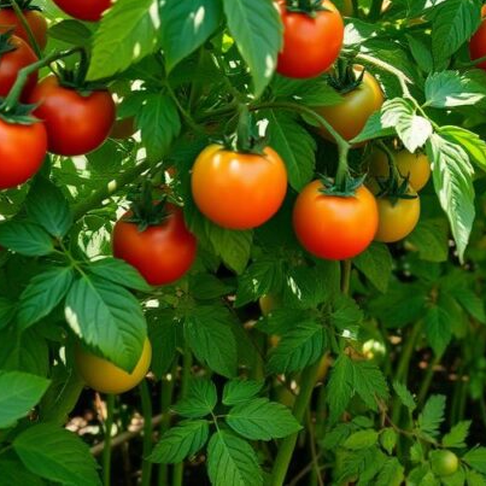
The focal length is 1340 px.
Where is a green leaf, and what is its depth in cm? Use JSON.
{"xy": [454, 186], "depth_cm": 81.7}
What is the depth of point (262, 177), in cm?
79.2
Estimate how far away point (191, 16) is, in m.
0.744
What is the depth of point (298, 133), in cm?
86.4
